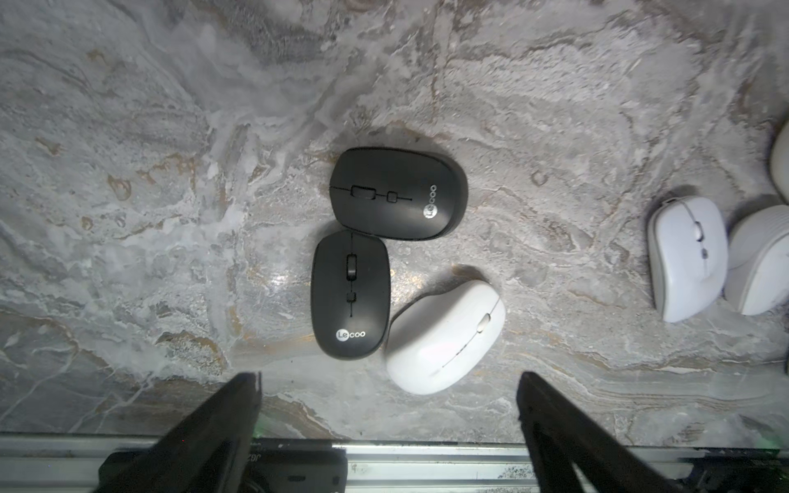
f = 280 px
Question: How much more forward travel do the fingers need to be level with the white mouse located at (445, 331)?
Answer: 9.2 centimeters

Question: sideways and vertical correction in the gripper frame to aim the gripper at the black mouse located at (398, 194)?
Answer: 0.6 centimeters right and 3.0 centimeters up

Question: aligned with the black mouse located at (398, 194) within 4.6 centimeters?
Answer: yep

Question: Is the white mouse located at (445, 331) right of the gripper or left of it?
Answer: right

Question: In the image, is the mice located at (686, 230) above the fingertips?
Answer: yep

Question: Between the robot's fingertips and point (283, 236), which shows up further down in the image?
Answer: the robot's fingertips

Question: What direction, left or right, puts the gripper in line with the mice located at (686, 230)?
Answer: right

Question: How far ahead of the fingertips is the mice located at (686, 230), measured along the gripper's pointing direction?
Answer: 13.6 centimeters

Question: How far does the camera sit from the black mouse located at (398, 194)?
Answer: 17.9 centimeters

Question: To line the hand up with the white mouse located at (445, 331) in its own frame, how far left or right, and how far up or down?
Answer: 4.2 centimeters right and 6.6 centimeters down

